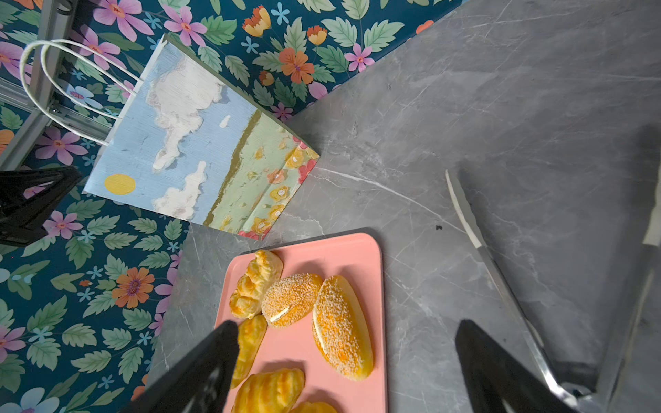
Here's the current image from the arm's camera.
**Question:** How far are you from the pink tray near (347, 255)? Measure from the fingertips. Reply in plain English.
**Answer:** The pink tray near (347, 255) sits 25.1 centimeters from the gripper's fingertips.

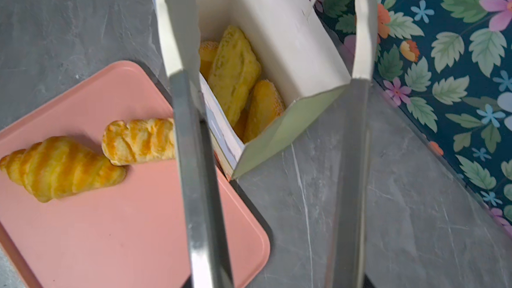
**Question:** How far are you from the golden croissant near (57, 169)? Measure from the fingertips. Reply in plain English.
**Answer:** The golden croissant near (57, 169) sits 40.4 centimeters from the gripper's fingertips.

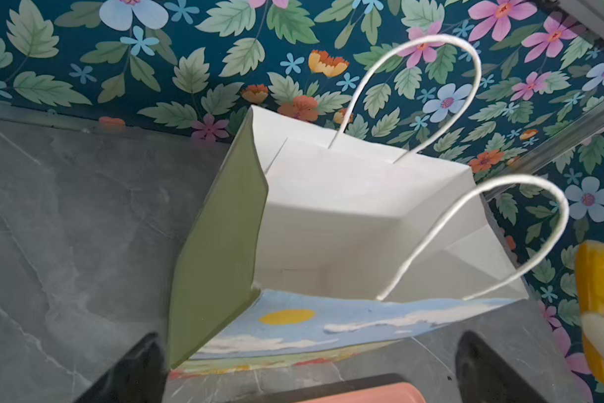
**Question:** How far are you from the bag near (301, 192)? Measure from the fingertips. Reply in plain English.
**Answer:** The bag near (301, 192) sits 19.8 centimeters from the gripper's fingertips.

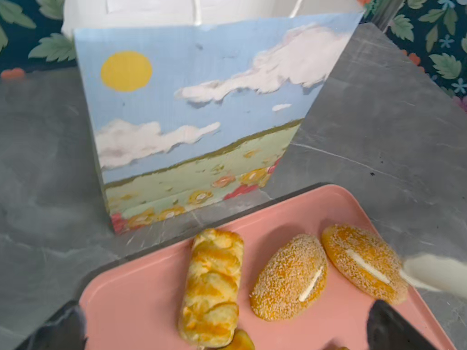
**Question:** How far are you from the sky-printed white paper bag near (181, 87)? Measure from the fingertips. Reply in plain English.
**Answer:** The sky-printed white paper bag near (181, 87) sits 15.3 centimeters from the gripper's fingertips.

